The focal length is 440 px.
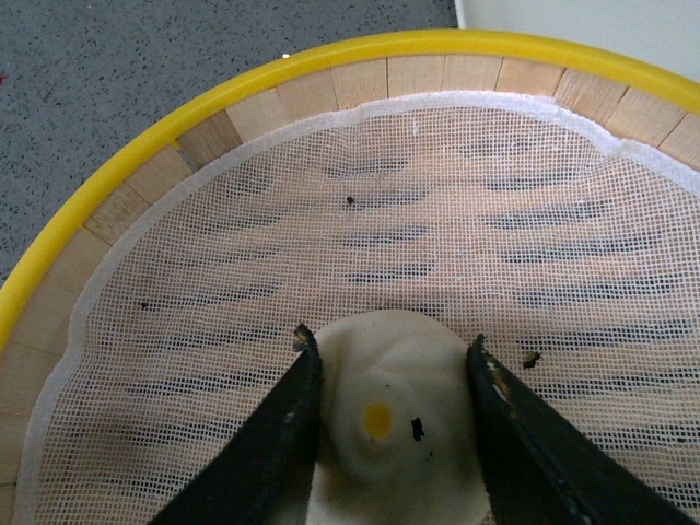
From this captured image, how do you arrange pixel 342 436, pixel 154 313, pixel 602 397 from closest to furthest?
pixel 342 436, pixel 602 397, pixel 154 313

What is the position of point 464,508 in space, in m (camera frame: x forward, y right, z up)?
(0.083, 0.022, -0.046)

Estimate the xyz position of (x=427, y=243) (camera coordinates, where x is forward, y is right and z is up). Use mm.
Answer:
(139, 25, 8)

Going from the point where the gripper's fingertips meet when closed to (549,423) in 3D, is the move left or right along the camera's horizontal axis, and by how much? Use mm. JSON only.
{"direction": "right", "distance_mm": 24}

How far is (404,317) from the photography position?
0.10 metres

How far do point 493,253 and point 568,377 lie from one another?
0.135 feet

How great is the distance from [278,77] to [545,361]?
112 millimetres

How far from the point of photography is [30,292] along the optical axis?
11.3 cm

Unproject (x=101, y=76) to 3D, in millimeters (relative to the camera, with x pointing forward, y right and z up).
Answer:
(236, -135, 105)

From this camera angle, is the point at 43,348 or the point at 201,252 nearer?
the point at 43,348

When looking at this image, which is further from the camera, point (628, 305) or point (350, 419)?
point (628, 305)

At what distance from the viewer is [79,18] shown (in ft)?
0.85

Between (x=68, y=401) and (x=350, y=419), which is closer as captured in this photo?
(x=350, y=419)

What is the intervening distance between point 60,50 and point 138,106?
7.6 cm

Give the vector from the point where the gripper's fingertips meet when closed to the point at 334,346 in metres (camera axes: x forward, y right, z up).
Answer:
(-0.007, -0.012, 0.005)

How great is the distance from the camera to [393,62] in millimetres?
131

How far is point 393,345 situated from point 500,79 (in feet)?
0.30

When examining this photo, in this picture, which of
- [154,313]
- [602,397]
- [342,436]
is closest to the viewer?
[342,436]

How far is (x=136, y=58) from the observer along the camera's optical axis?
0.778 feet

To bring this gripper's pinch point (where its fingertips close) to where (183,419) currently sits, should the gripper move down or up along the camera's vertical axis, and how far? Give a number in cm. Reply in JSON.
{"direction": "down", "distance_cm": 2.2}

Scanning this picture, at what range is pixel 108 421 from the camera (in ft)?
0.40

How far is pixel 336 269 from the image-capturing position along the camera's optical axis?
0.14m

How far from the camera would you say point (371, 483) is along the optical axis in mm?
81

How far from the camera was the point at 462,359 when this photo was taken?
9.3 cm

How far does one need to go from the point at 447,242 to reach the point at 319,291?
0.04 m

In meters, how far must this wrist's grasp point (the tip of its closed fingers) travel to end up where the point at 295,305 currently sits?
0.04
